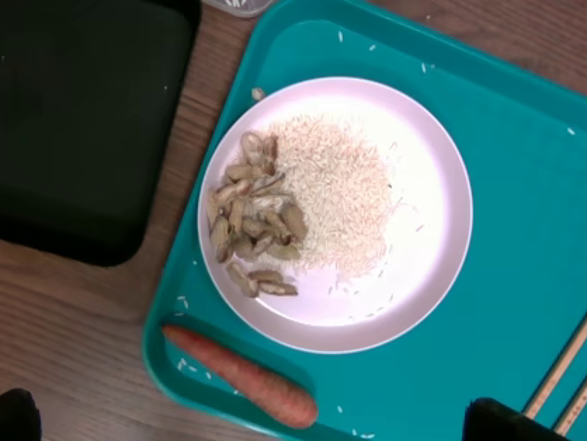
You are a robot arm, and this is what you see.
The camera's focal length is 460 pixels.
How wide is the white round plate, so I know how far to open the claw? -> Looks like 0.188 m.
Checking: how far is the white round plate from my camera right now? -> Somewhere near 0.335 m.
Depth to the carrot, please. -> Approximately 0.320 m.
